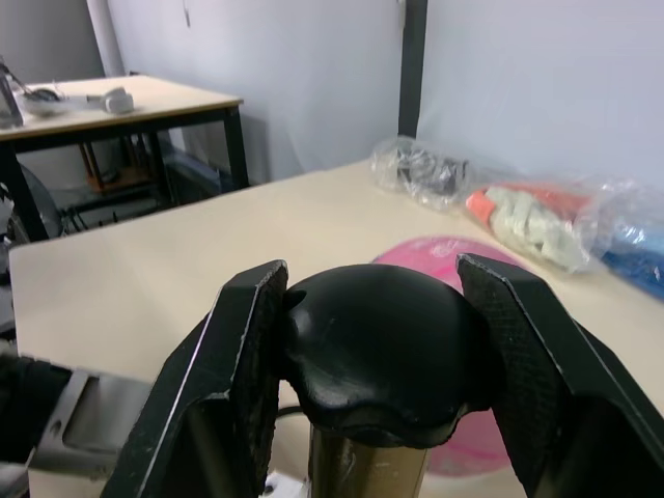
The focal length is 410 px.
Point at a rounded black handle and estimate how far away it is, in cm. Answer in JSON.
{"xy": [375, 348], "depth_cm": 7.1}
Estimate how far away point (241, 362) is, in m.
0.06
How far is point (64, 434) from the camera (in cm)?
24.2
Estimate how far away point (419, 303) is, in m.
0.08
